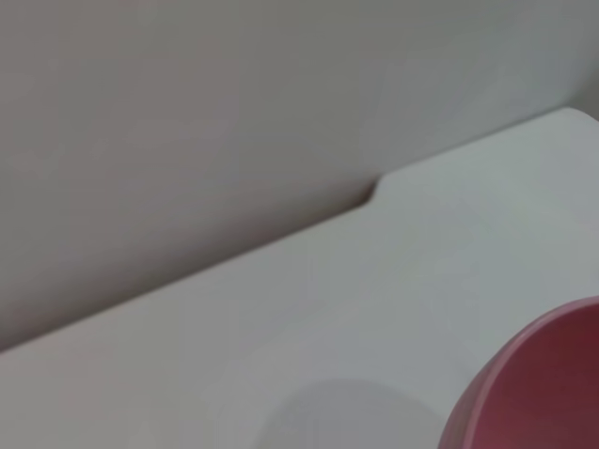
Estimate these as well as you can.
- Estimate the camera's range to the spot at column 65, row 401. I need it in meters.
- Around 0.319 meters.
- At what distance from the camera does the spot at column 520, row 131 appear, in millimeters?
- Around 695 millimeters.
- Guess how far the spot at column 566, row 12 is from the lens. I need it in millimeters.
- Around 569 millimeters.
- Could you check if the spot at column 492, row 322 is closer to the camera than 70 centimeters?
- Yes.
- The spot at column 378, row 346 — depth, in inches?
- Around 15.8 inches.
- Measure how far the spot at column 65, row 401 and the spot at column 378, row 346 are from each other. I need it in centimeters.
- Around 20.3 centimeters.
